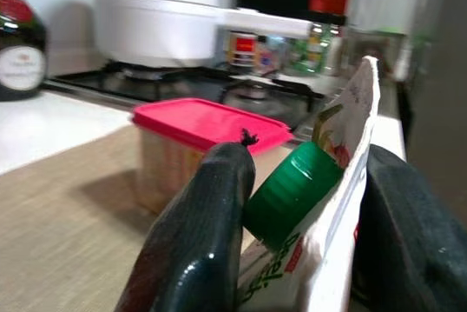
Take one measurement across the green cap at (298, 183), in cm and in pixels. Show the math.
Real size: about 2.6 cm
Edge pixels: (254, 236), (325, 152)
Size in pixels = sqrt((325 - 254)^2 + (236 - 152)^2) = 110 px
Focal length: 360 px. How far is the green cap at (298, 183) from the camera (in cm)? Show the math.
Depth = focal length * real size / size in pixels = 360 * 2.6 / 110 = 8.5 cm
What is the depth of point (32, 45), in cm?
42.1
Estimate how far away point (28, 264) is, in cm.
17.7
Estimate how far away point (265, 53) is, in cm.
81.5
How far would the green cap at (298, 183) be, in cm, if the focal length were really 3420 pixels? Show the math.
Depth = focal length * real size / size in pixels = 3420 * 2.6 / 110 = 80.8 cm
